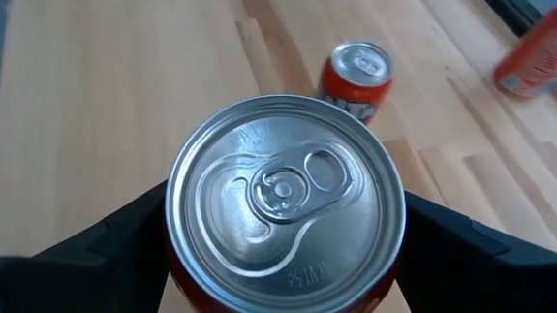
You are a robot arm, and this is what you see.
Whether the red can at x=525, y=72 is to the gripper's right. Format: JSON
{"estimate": true}
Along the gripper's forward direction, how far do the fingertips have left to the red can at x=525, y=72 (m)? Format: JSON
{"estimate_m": 0.284}
